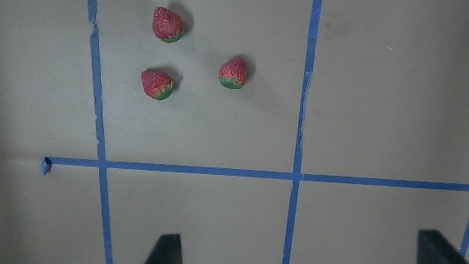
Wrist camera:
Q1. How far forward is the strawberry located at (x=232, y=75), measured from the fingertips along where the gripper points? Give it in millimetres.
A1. Around 258 mm forward.

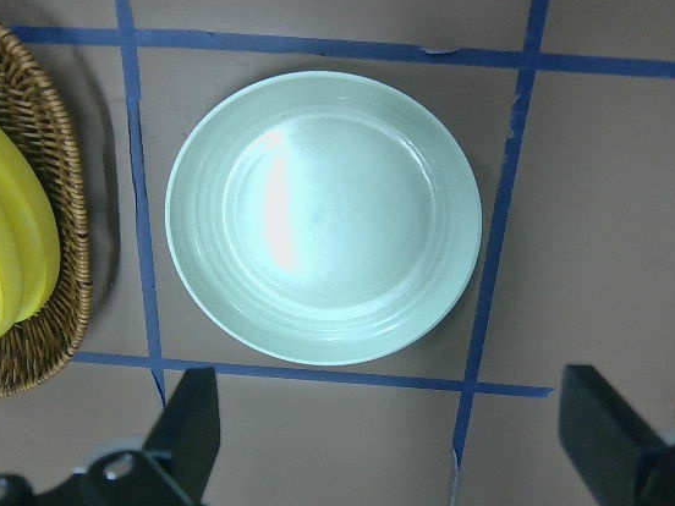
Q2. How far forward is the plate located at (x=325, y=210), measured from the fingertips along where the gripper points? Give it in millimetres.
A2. Around 219 mm forward.

